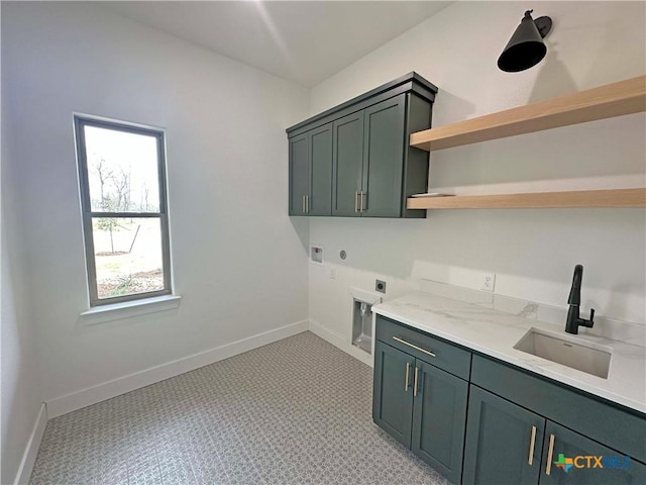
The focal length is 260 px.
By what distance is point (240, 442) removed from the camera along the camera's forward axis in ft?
5.83

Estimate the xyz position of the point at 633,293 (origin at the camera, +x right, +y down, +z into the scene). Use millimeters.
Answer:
(1565, 257, 1316)

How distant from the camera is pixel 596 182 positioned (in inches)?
54.7

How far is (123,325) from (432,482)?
251 centimetres

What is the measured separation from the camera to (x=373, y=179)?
2.10 m

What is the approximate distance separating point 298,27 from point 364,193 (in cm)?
146

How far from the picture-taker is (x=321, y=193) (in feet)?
8.61

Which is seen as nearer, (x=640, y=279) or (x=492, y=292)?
(x=640, y=279)

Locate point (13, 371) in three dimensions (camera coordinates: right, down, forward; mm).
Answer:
(-1690, 703, 1426)

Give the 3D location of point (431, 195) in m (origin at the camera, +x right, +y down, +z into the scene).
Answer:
(0.76, -0.33, 1.82)

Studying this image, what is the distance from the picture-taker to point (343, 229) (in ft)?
9.47

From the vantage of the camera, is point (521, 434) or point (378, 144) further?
point (378, 144)

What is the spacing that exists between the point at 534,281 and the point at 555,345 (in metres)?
0.37

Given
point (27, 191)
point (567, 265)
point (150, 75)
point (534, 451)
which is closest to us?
point (534, 451)

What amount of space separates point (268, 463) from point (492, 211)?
2.18 metres

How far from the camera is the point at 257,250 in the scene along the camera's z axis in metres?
2.95

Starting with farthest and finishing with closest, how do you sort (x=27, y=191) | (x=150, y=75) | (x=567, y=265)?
(x=150, y=75), (x=27, y=191), (x=567, y=265)

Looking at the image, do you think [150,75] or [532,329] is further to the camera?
[150,75]

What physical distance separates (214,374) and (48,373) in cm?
118

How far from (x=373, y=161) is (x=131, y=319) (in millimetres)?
2430

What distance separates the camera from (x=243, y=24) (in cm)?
210

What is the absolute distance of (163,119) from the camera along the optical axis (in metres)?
2.25

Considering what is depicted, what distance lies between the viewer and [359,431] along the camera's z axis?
1.86 meters
